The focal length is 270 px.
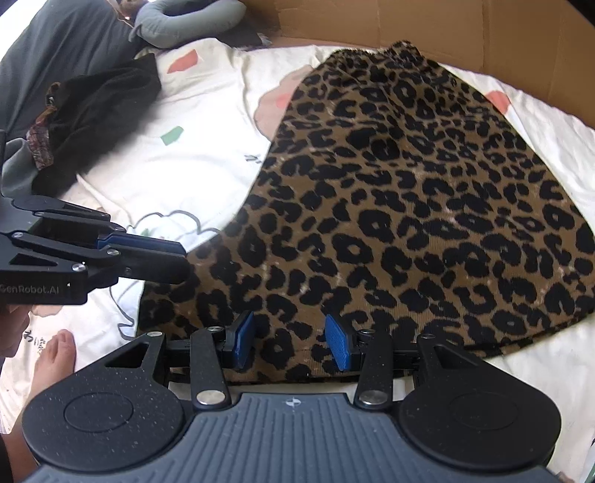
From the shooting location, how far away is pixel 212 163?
0.991ft

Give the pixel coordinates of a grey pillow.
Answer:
[185,18]

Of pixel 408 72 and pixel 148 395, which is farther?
pixel 408 72

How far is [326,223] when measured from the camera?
202mm

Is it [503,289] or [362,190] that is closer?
[503,289]

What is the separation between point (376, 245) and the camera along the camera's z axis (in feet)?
0.611

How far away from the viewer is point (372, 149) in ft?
0.768

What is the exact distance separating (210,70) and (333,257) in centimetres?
47.4

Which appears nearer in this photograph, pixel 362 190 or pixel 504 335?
pixel 504 335

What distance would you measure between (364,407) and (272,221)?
0.561ft

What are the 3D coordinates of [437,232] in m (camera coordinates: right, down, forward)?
(0.098, -0.013, 0.174)

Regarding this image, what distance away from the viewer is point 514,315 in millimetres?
135

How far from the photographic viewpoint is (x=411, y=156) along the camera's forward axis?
23.3 centimetres

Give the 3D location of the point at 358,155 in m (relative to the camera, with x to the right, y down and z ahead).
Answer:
(0.057, -0.087, 0.233)

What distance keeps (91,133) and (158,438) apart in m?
0.492

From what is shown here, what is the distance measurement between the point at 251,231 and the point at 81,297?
13.1cm

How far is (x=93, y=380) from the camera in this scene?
0.169 ft

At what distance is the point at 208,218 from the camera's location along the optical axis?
10.19 inches
